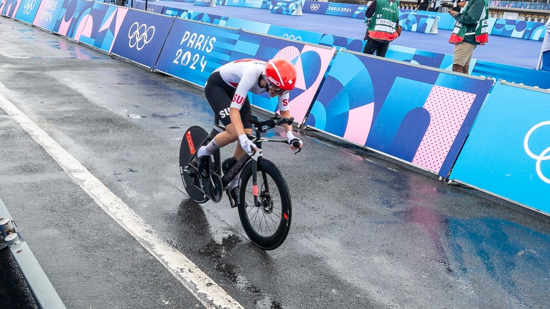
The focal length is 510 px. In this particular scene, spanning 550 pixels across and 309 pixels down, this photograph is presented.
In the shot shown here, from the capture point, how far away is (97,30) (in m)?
16.3

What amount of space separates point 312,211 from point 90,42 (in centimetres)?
1335

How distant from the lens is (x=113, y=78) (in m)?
12.1

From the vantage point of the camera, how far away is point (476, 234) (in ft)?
18.0

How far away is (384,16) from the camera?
11.8 metres

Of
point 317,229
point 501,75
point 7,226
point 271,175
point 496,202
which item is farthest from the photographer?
point 501,75

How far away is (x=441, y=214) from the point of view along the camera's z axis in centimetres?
596

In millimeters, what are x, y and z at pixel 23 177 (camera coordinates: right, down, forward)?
(-2876, 266, 5793)

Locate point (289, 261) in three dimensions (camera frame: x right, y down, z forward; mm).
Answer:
(126, 961, 4551)

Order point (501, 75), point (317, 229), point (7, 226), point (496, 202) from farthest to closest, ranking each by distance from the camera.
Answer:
point (501, 75) > point (496, 202) > point (317, 229) > point (7, 226)

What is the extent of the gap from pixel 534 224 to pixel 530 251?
0.81 metres

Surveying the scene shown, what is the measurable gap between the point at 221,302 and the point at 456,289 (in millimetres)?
2027

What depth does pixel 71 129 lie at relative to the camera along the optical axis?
25.6 ft

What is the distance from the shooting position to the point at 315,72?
9.31 metres

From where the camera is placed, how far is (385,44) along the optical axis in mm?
11945

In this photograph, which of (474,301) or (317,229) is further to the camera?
(317,229)

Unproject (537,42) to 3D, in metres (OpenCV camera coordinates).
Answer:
(13.27, -5.66, 25.56)

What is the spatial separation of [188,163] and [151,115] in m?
3.77

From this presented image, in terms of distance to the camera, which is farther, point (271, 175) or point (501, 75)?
point (501, 75)

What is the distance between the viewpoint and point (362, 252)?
191 inches

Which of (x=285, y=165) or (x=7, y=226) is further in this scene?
(x=285, y=165)

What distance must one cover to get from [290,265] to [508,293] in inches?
74.4

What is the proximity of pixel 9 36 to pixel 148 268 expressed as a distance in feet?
53.0
